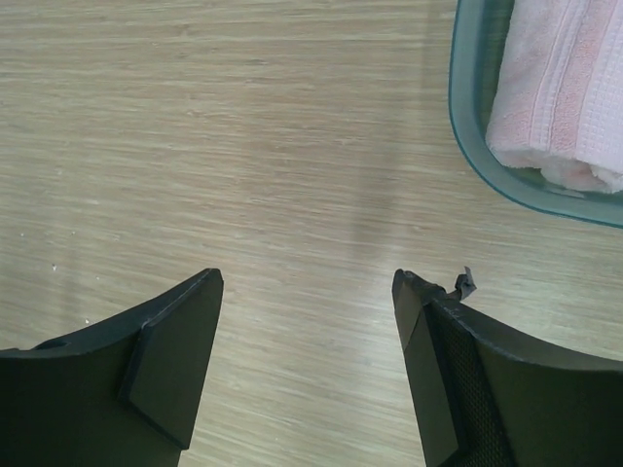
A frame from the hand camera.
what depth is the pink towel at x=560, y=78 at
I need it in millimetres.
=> 217 millimetres.
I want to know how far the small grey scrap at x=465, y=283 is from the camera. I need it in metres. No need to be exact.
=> 0.31 metres.
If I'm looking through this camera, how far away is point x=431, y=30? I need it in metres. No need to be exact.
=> 0.31 metres.
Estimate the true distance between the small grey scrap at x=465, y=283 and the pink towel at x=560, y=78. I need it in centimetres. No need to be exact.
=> 16 centimetres.
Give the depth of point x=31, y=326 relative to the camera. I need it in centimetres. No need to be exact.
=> 46 centimetres.
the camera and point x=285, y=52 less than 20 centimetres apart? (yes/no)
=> No.
